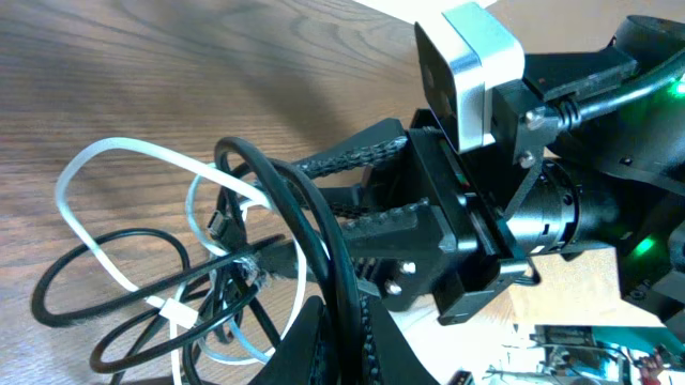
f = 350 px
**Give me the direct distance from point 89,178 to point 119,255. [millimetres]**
68 millimeters

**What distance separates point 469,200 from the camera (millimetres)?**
151 millimeters

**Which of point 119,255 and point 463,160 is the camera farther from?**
point 119,255

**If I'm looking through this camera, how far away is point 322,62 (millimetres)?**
546 millimeters

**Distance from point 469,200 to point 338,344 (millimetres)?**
96 millimeters

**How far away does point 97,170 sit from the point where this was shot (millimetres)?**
291 millimeters

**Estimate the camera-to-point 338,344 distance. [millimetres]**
80 millimeters

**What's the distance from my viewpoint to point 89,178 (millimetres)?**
285 millimeters

